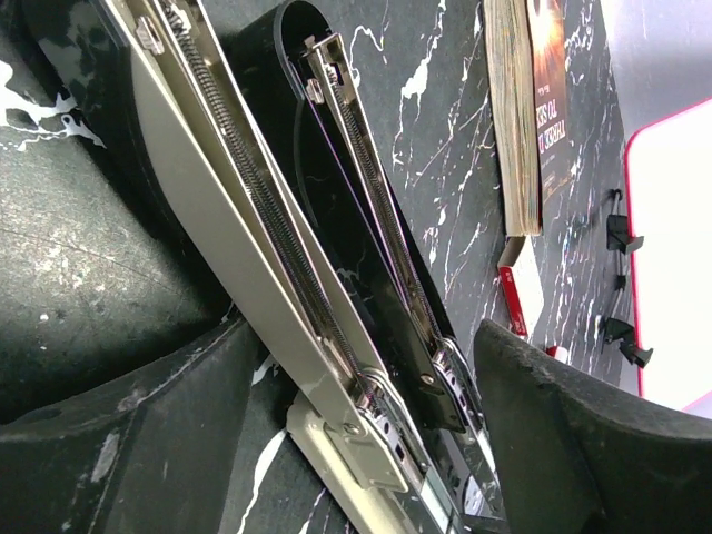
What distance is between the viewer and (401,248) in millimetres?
174

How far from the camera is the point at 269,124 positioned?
0.141 meters

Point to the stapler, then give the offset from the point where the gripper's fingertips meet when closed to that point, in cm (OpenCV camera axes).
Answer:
[238,223], offset (-2.9, -2.9, -3.5)

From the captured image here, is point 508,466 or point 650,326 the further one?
point 650,326

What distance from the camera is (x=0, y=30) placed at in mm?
99

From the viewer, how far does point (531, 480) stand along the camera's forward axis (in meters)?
0.099

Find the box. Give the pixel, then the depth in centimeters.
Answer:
(520, 295), 32.3 centimeters

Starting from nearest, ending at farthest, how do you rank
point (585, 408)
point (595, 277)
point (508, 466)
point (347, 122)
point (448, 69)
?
point (585, 408)
point (508, 466)
point (347, 122)
point (448, 69)
point (595, 277)

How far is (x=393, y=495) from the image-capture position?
0.185m

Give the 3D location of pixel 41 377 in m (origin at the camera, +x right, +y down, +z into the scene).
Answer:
(-0.070, 0.025, 0.108)

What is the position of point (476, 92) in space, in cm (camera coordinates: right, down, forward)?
(7.0, -10.1, 27.8)

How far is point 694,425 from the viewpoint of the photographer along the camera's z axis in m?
0.069

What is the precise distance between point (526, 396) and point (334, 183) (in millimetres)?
85

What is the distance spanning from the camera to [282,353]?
0.141 metres

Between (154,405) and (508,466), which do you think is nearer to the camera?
(154,405)

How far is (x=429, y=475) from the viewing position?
0.635 ft

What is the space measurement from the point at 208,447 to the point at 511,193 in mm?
254

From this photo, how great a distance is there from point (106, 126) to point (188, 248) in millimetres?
39

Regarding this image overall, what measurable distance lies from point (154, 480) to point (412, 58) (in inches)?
7.86
